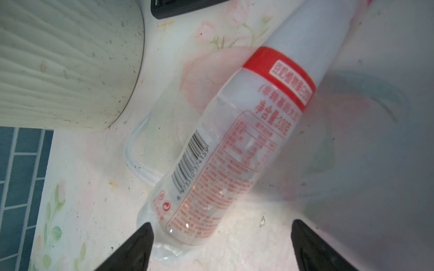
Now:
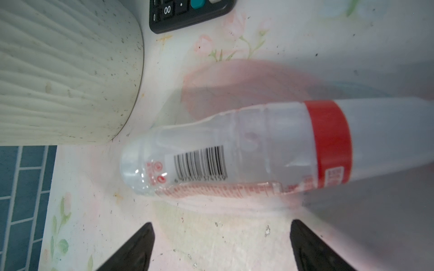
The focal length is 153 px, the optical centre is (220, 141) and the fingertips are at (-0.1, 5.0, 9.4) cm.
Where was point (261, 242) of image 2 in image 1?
[255, 233]
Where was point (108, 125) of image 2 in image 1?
[105, 111]
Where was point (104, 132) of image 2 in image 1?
[101, 118]
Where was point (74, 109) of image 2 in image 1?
[70, 92]
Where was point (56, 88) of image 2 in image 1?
[52, 67]
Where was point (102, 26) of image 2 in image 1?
[102, 7]
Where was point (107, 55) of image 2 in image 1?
[106, 37]
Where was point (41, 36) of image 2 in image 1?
[37, 11]
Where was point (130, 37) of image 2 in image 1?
[130, 21]
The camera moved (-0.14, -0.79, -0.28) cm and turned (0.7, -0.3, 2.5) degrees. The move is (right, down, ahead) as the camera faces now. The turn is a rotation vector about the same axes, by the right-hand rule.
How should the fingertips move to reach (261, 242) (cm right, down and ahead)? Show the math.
Match in image 1: (255, 233)
Lens distortion: small
Without the rotation = (255, 233) rotated by (-0.7, 0.3, -2.5) degrees = (260, 234)
Disparity in y = 234 − 242 = -8 px, too small to triangulate
Depth by eye ≈ 12.4 cm
Right of the camera ≈ 3.3 cm
Down from the camera ≈ 7.7 cm
From the fingertips = (right, down, depth) − fingertips = (3.3, 7.7, 12.4) − (-0.1, 5.0, 9.4) = (3.4, 2.7, 3.0) cm
Between the fingers? no
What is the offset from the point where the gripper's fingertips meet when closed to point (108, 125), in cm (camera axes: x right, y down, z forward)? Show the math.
Match in image 1: (105, 111)
Lens distortion: small
Without the rotation = (105, 111) rotated by (-0.7, 0.3, -2.5) degrees = (105, 118)
Disparity in y = 118 − 125 = -7 px, too small to triangulate
Depth by eye ≈ 21.3 cm
Right of the camera ≈ -15.7 cm
Down from the camera ≈ -2.1 cm
From the fingertips = (right, down, depth) − fingertips = (-15.7, -2.1, 21.3) − (-0.1, 5.0, 9.4) = (-15.6, -7.1, 11.9) cm
Between the fingers? no
